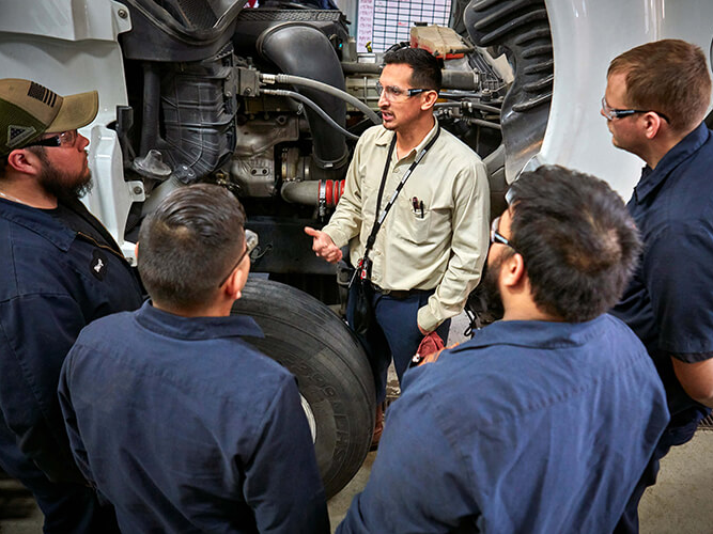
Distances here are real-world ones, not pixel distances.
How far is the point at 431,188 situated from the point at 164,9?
1.15 m

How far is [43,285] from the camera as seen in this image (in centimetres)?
140

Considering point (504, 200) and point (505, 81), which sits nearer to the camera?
point (504, 200)

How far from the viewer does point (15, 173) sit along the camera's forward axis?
152 cm

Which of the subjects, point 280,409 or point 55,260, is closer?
point 280,409

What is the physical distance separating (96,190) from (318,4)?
2.19 metres

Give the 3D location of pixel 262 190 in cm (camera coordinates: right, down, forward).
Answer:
(-46, -38, 287)

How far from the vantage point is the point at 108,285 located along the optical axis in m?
1.58

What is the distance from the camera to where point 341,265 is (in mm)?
2347

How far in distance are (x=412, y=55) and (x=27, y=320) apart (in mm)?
1458

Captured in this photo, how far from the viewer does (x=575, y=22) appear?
1.77 metres

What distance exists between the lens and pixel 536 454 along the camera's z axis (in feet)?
2.93

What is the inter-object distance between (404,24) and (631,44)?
6.01 m

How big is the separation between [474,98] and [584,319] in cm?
222

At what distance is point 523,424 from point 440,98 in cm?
234

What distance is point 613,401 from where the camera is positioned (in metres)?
0.95

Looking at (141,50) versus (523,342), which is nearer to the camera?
(523,342)

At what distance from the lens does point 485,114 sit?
2952 millimetres

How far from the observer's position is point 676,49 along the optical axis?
4.50 feet

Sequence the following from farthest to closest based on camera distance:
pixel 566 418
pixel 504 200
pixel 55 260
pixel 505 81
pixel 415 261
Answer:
pixel 505 81 → pixel 504 200 → pixel 415 261 → pixel 55 260 → pixel 566 418

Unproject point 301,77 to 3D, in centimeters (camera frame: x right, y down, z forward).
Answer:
(-24, -85, 259)

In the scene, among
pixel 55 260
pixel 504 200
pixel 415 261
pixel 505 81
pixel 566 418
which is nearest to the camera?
pixel 566 418

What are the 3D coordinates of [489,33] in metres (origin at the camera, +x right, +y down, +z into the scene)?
(0.47, -0.83, 2.03)
